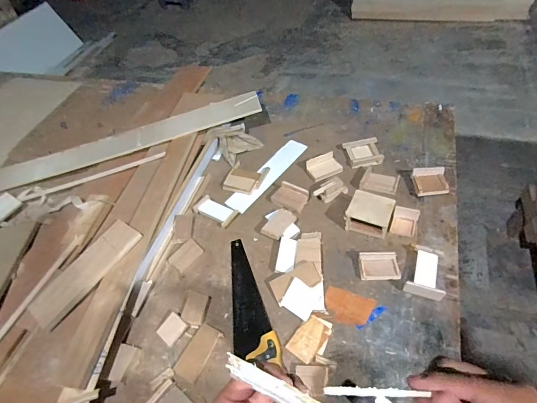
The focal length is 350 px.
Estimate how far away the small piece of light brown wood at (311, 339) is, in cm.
76.2
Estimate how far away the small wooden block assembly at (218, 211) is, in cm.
100.4
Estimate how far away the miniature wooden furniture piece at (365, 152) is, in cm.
109.5
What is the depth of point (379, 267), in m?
0.824
